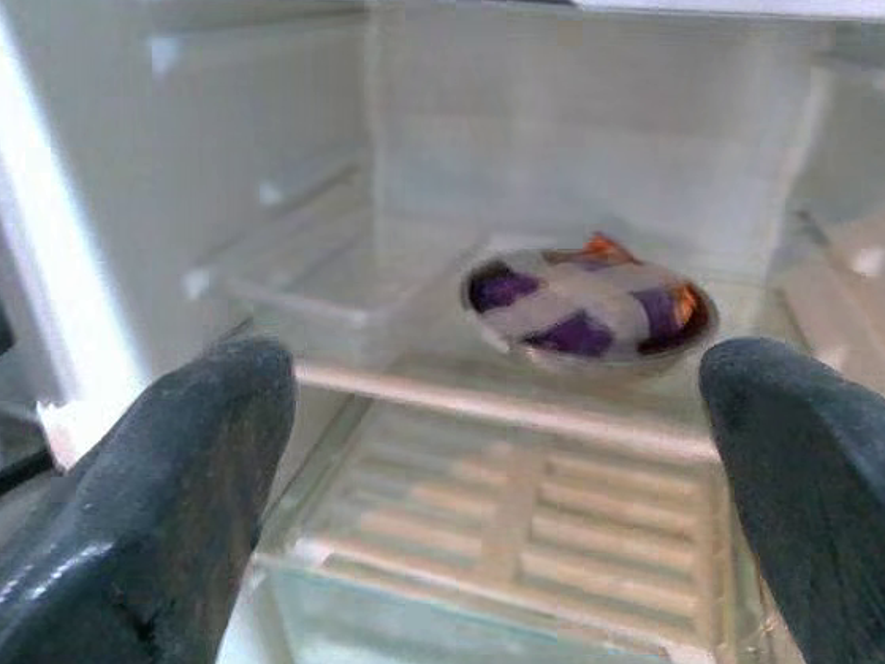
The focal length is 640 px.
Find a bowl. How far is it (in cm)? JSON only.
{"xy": [588, 301], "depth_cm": 40.2}
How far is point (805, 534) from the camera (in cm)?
7.4
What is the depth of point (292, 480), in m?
0.527
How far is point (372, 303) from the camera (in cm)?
38.1
